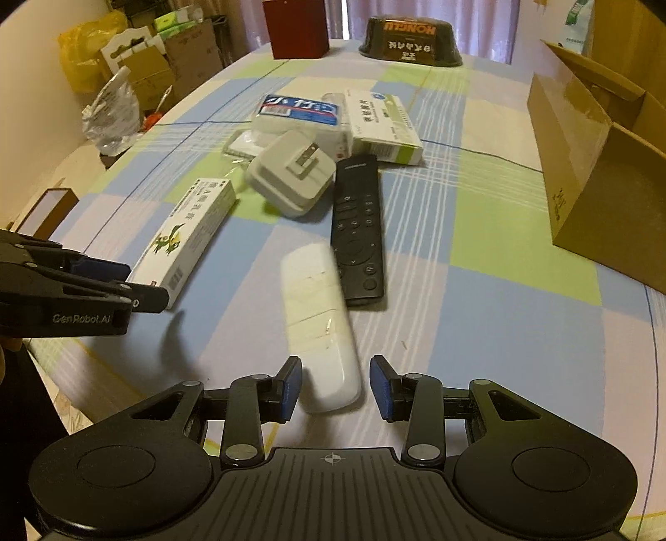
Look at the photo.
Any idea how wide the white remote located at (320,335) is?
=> Somewhere near 3.7 cm.
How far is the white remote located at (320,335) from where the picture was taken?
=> The camera is 16.8 cm from the white remote located at (320,335).
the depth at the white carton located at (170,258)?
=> Roughly 21.4 cm from the viewpoint.
